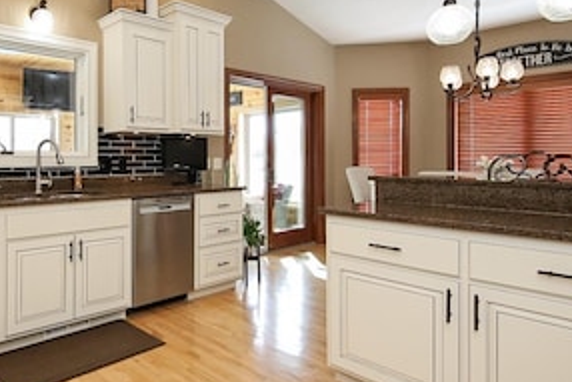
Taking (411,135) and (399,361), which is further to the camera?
(411,135)

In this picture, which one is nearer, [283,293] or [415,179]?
[415,179]

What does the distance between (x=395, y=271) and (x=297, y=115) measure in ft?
13.3

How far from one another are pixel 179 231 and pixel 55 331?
1.16 meters

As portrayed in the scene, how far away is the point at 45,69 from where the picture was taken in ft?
9.68

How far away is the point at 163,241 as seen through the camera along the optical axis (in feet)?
10.6

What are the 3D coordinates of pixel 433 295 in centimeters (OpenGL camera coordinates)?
(55, -42, -215)

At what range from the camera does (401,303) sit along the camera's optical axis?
2.24 meters

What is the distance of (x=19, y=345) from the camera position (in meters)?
2.38

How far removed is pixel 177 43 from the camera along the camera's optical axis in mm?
3581

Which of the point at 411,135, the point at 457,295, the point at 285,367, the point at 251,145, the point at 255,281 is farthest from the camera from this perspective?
the point at 411,135

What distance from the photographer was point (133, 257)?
9.85ft

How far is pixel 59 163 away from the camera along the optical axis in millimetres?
2979

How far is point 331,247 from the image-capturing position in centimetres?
246

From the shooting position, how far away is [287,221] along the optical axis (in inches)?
234

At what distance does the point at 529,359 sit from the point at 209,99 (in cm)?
286

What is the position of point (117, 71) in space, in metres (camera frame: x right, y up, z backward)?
(-1.34, 0.96, -3.23)

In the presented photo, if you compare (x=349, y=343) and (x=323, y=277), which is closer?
(x=349, y=343)

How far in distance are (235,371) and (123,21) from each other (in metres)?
2.60

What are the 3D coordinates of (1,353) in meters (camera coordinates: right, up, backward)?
(-1.66, -0.96, -2.29)

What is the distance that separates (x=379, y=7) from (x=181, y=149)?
3.09 m

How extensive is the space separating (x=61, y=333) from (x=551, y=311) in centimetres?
246

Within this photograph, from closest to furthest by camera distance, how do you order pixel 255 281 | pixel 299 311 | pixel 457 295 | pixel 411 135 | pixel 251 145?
pixel 457 295
pixel 299 311
pixel 255 281
pixel 251 145
pixel 411 135
